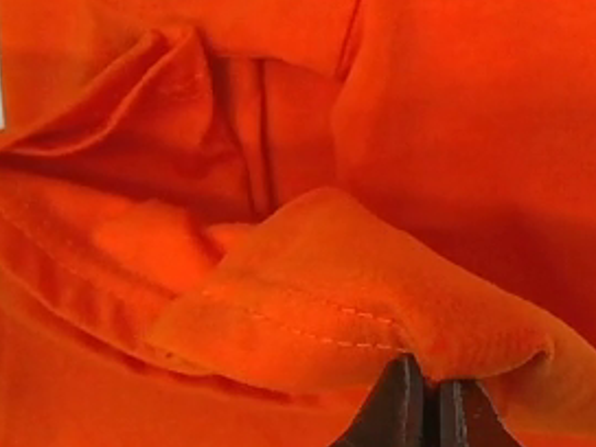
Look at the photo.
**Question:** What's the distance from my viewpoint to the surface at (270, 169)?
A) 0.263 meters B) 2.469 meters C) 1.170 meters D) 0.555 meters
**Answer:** A) 0.263 meters

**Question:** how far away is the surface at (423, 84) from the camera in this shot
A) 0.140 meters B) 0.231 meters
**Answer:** B) 0.231 meters

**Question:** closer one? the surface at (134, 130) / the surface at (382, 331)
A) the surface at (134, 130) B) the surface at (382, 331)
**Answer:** B) the surface at (382, 331)

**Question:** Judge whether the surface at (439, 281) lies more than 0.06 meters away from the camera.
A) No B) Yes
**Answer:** B) Yes

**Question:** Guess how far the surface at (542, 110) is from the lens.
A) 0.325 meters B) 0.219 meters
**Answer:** B) 0.219 meters

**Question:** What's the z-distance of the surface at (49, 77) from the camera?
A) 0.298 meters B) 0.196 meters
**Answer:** A) 0.298 meters

